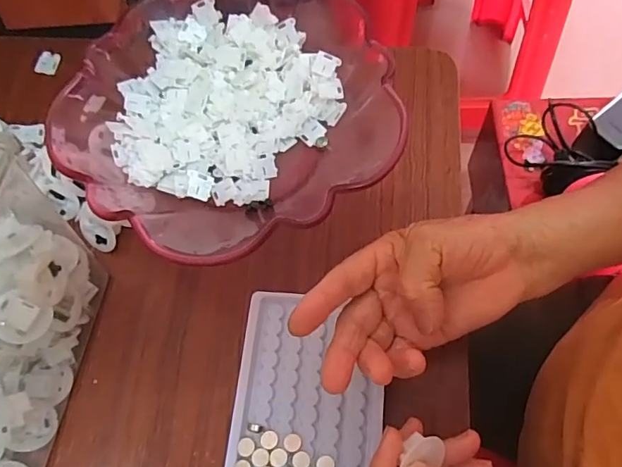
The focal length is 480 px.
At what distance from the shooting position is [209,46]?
431mm

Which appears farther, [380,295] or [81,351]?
[81,351]

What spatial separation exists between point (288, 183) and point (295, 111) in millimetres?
59

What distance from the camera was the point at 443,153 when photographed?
1.329 feet

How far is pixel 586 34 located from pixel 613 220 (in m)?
1.39

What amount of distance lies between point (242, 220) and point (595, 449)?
0.28m

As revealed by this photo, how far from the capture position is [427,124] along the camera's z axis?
16.58 inches

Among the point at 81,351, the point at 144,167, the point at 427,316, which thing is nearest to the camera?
the point at 427,316

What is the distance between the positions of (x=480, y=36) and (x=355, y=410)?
3.903 ft

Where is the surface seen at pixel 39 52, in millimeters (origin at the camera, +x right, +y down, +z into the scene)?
(-254, -168, 483)

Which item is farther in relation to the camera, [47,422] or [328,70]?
[328,70]

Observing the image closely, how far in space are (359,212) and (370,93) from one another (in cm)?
9.4

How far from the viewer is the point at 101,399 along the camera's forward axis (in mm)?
339

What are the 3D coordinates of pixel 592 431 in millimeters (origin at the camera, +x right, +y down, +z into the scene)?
(178, 125, 289)

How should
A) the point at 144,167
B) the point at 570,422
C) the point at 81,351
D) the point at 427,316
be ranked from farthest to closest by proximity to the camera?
the point at 144,167 > the point at 81,351 > the point at 570,422 > the point at 427,316

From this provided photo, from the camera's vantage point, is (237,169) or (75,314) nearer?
(75,314)

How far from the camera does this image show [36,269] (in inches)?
11.73

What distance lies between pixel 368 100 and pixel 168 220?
0.18 meters

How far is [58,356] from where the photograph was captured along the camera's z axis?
335 millimetres

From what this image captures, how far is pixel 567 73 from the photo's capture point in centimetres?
144.7

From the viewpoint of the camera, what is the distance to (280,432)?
308mm

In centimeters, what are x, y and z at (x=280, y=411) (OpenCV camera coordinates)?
(-2.0, 11.9, 31.5)

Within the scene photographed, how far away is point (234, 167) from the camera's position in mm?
393
